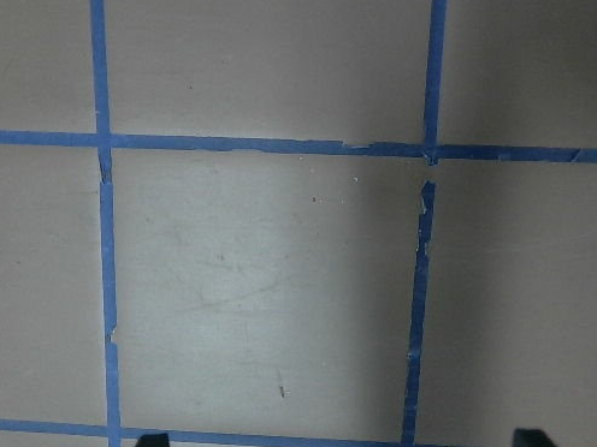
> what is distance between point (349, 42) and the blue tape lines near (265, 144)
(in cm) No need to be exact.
9 centimeters
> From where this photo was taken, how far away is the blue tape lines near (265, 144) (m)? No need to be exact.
0.41 meters
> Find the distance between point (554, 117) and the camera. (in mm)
395 millimeters
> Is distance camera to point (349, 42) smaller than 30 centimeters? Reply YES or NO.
NO
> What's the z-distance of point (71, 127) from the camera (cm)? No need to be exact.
41 centimeters
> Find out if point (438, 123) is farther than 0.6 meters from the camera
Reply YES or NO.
NO
